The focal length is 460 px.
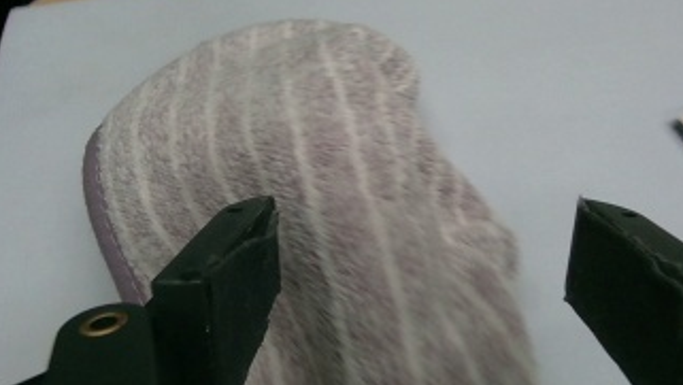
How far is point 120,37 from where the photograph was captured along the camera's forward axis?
27.2cm

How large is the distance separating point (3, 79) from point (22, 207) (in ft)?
0.30

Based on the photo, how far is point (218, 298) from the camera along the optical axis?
71mm

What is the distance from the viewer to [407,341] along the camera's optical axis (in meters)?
0.13

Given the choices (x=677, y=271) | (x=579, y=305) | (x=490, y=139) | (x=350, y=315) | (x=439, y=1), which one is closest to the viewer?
(x=677, y=271)

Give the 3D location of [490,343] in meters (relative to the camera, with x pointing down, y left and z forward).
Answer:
(0.045, -0.045, 0.134)

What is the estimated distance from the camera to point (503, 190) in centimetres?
19.1

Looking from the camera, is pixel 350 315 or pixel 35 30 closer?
pixel 350 315

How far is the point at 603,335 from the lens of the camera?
0.09m

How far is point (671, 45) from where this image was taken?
0.23 meters

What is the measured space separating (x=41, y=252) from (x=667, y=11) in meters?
0.34

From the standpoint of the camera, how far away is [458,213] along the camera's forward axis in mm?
162

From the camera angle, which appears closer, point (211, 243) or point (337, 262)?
point (211, 243)

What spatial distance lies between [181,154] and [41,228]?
74 mm

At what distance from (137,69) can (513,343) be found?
22.8cm

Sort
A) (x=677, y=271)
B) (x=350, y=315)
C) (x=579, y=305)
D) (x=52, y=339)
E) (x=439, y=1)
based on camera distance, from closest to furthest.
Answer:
(x=677, y=271) < (x=579, y=305) < (x=350, y=315) < (x=52, y=339) < (x=439, y=1)

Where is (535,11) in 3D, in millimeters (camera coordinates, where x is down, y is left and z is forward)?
(-104, -111, 258)

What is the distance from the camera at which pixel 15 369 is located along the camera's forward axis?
166 millimetres

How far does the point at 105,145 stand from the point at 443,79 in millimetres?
155

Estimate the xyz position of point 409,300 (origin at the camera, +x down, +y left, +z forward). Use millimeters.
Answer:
(33, -21, 139)

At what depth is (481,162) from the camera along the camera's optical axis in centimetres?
20.0

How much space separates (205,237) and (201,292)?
0.02m

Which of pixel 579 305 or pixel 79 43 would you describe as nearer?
pixel 579 305
